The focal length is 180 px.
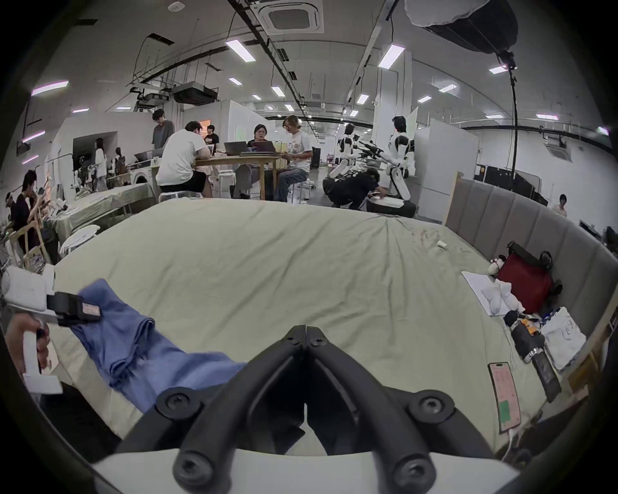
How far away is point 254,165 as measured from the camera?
239.0 cm

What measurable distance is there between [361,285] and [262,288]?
236 millimetres

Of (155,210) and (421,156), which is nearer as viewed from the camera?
(155,210)

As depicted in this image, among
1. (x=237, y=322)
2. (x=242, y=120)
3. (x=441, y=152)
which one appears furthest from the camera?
(x=242, y=120)

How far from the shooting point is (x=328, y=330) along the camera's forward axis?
0.310 metres

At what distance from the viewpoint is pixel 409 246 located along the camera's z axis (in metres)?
0.666

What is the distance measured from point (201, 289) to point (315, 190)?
13.021ft

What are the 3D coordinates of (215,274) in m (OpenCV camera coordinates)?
(-0.236, 0.068, 0.419)

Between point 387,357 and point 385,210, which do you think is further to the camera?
point 385,210

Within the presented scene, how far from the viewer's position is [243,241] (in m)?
0.586

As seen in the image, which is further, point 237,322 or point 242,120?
point 242,120

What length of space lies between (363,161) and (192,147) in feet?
10.345

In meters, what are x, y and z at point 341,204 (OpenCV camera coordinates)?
(0.453, -0.592, 2.478)

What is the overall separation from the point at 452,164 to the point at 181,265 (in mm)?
3541

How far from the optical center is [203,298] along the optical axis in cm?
34.1

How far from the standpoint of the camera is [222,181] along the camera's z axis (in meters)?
2.708

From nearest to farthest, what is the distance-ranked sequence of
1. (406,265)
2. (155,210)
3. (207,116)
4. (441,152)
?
(406,265)
(155,210)
(441,152)
(207,116)

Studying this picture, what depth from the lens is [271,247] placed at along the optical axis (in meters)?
0.565

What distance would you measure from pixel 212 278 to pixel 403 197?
260.4cm

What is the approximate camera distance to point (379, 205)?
2342 millimetres

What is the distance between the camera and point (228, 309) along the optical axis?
32.7 cm

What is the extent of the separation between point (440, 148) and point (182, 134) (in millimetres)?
3562

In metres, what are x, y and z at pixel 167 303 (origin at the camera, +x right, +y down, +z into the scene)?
(-0.308, 0.121, 0.308)
